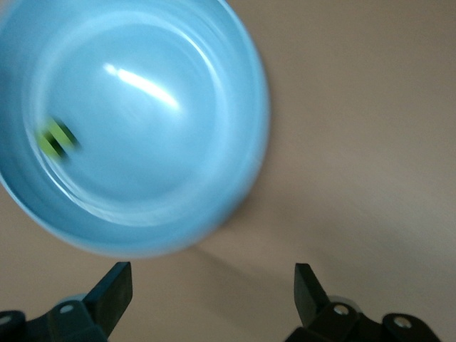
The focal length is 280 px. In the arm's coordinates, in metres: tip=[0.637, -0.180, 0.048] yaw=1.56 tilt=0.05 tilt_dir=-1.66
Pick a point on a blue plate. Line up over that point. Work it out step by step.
Blue plate: pixel (152, 85)
Going straight down, the gripper lands at: (220, 248)
Offset right in the image ≈ -0.045 m
Offset up in the image ≈ 0.124 m
Image right, in the arm's axes = (cos(yaw), sin(yaw)) = (cos(1.56), sin(1.56)) = (0.011, 1.000)
Image up, in the arm's axes = (-sin(yaw), cos(yaw)) = (-1.000, 0.011)
Move = offset right × image right + offset up × image up = -0.045 × (0.011, 1.000) + 0.124 × (-1.000, 0.011) = (-0.124, -0.044) m
Target = tip + move = (0.637, -0.180) + (-0.124, -0.044) = (0.513, -0.224) m
Length of the move = √((-0.124)² + (-0.044)²) = 0.132 m
Lined up before moving (within 0.02 m)? 0.132 ≥ 0.02, so no
